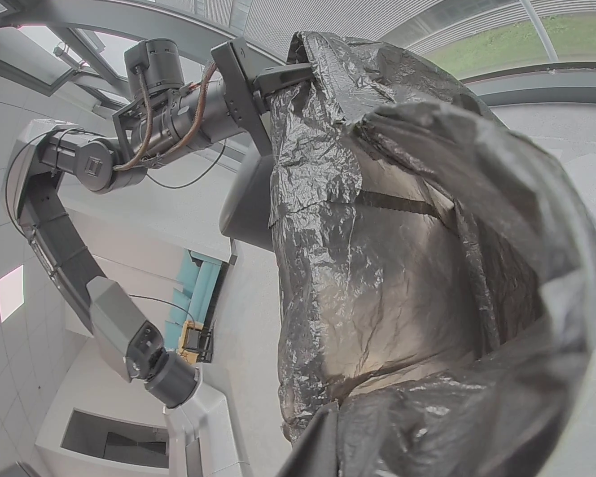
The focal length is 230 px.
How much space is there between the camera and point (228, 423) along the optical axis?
0.276 metres

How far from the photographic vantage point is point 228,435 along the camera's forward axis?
25.6cm

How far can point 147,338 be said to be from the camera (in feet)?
1.105

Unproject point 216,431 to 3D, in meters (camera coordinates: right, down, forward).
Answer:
(-0.134, 0.277, 0.267)

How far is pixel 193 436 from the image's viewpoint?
0.909 ft

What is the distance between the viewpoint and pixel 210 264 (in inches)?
170.61

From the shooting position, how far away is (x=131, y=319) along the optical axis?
0.339 m

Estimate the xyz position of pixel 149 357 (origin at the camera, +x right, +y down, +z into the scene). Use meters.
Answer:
(-0.255, 0.183, 0.324)

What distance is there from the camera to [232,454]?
0.225 meters

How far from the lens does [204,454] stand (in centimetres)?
23.4

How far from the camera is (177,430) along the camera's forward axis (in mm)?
296
